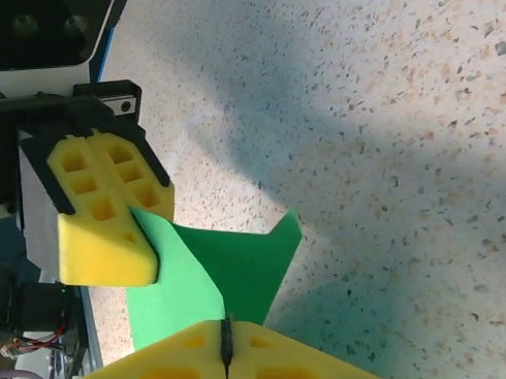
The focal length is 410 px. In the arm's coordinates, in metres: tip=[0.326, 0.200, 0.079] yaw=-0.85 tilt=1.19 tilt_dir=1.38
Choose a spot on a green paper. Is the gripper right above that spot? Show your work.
Green paper: pixel (198, 271)
Going straight down, the gripper lands at: (417, 342)
Gap right in the picture ≈ -0.028 m
Gap up in the picture ≈ 0.022 m
Picture right, in the arm's axes = (cos(yaw), sin(yaw)) = (cos(-0.85), sin(-0.85)) = (0.660, -0.751)
Picture up, in the arm's axes = (-sin(yaw), cos(yaw)) = (0.751, 0.660)
Move = gap right × picture right + gap up × picture up = -0.028 × (0.660, -0.751) + 0.022 × (0.751, 0.660) = (-0.002, 0.036) m
Goal = tip + move = (0.326, 0.200) + (-0.002, 0.036) = (0.324, 0.236) m
Length of the move = √((-0.002)² + 0.036²) = 0.036 m
Lined up (within 0.02 m)? 0.036 ≥ 0.02, so no
